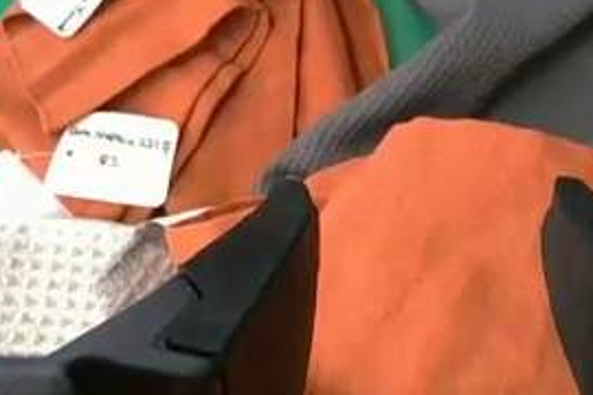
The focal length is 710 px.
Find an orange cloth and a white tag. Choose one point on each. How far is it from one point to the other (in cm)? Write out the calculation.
Orange cloth: pixel (227, 44), depth ~ 29.6 cm
White tag: pixel (115, 154), depth ~ 28.5 cm
Offset across the image ~ 6.2 cm
Depth offset = 29.6 - 28.5 = 1.1 cm
Distance = sqrt(offset across the image**2 + depth offset**2) = sqrt(6.2**2 + 1.1**2) = 6.3 cm
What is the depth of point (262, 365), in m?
0.069
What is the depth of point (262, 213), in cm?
9.2
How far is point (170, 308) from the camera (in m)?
0.066
